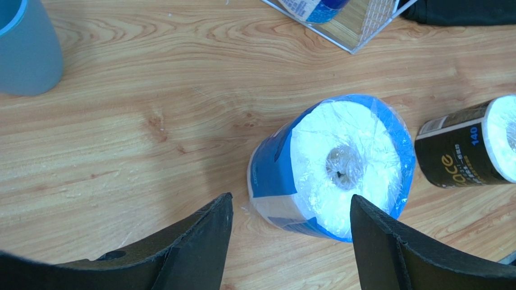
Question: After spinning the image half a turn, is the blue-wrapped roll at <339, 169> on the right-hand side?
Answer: no

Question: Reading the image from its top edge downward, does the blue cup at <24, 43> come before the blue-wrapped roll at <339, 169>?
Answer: yes

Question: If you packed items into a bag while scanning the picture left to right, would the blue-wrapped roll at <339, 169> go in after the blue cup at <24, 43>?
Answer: yes

